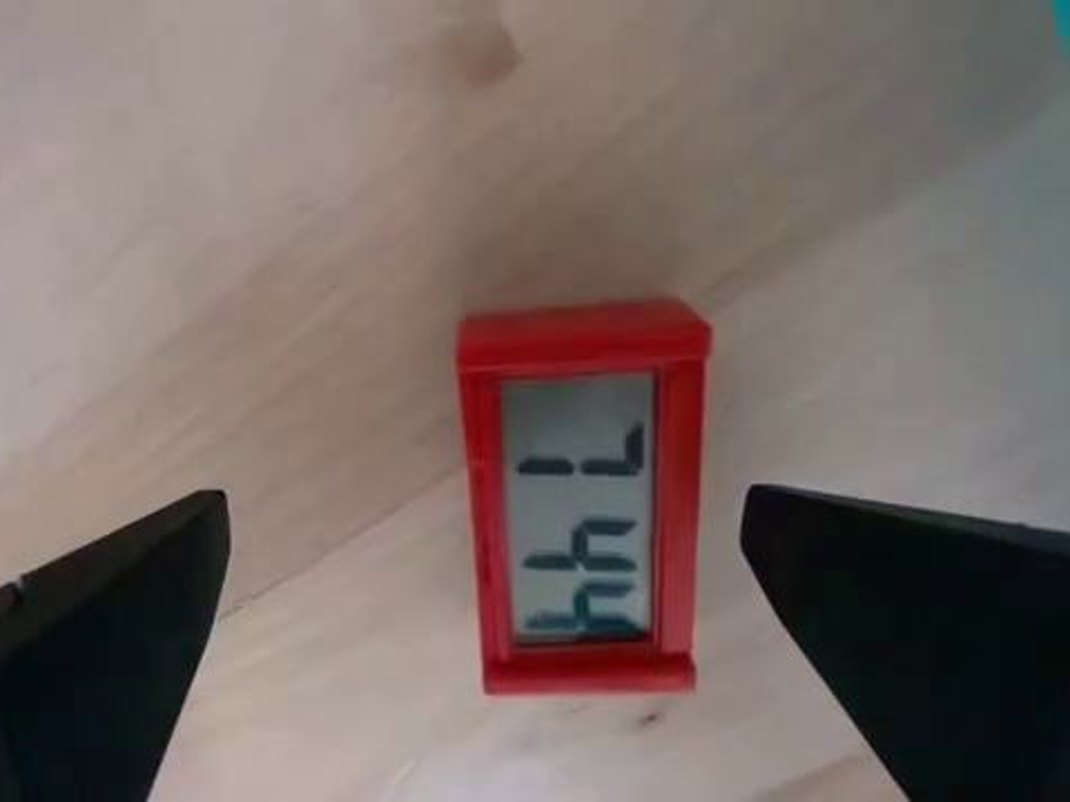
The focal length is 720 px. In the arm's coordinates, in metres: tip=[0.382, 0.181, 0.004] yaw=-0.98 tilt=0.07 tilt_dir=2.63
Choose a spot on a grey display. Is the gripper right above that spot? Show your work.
Grey display: at (580, 502)
Where the gripper would land: (497, 512)
Gap right in the image ≈ 0.012 m
Gap up in the image ≈ 0.002 m
Image right, in the arm's axes = (cos(yaw), sin(yaw)) = (cos(-0.98), sin(-0.98)) = (0.557, -0.830)
Image up, in the arm's axes = (-sin(yaw), cos(yaw)) = (0.830, 0.557)
Move = gap right × image right + gap up × image up = 0.012 × (0.557, -0.830) + 0.002 × (0.830, 0.557) = (0.008, -0.009) m
Goal = tip + move = (0.382, 0.181) + (0.008, -0.009) = (0.390, 0.172) m
Length of the move = √(0.008² + (-0.009)²) = 0.012 m
Lined up (within 0.02 m)? 0.012 < 0.02, so yes
